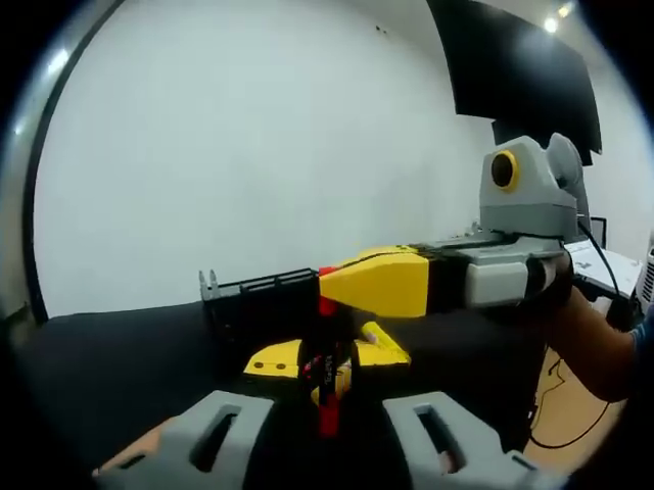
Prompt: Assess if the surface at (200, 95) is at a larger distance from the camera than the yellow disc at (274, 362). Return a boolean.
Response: True

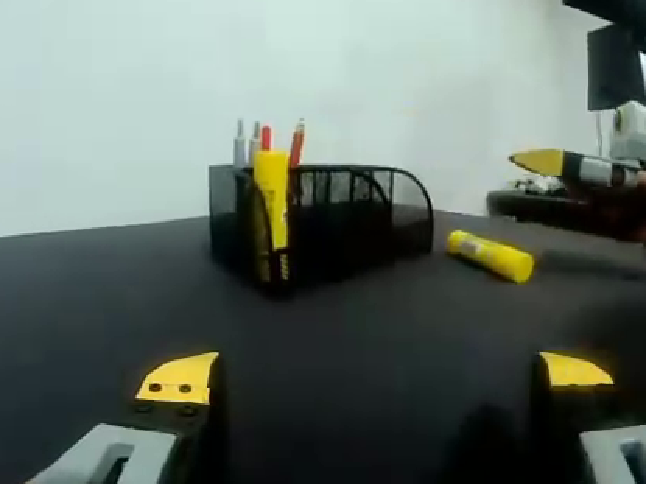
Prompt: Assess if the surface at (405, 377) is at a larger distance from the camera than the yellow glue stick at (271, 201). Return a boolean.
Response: False

